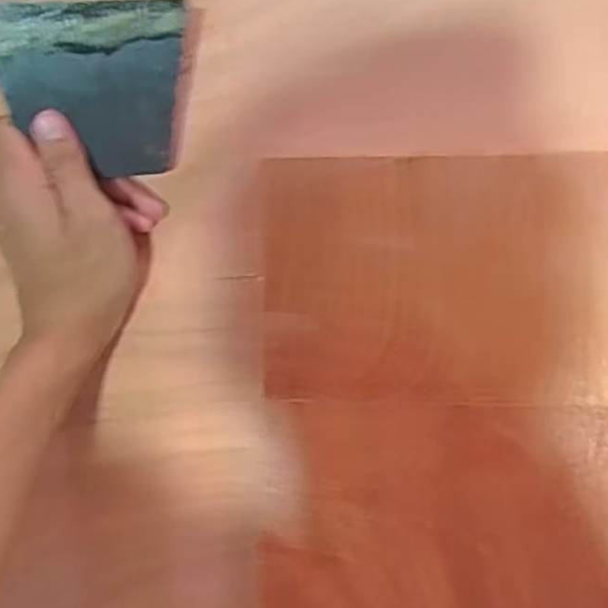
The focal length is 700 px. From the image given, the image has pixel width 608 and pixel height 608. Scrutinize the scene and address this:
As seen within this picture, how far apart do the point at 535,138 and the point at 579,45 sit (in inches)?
2.51

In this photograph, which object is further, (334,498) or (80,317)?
(334,498)

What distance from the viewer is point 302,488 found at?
408mm

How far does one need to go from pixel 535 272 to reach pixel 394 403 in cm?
10.9

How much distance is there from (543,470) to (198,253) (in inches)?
9.24

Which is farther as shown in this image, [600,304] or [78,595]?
[78,595]

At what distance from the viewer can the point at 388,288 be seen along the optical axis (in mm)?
400

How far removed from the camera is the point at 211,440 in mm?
417

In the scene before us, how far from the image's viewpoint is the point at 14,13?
1.174ft

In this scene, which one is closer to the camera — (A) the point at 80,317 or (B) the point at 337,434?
(A) the point at 80,317

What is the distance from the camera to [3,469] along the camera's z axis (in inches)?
12.79

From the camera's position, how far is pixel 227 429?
1.359 ft

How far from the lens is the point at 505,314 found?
396mm

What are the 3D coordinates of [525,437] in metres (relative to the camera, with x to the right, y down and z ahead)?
(0.124, 0.075, 0.396)

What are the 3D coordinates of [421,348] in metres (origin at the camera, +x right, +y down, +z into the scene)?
(0.067, 0.025, 0.401)

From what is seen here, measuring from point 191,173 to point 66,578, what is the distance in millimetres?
263

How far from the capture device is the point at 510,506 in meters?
0.397

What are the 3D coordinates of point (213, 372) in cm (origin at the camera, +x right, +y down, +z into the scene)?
(-5.4, 4.1, 41.6)

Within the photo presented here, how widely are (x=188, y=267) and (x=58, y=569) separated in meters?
0.204

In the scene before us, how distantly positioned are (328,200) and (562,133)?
136 mm

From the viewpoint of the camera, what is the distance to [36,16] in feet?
1.190
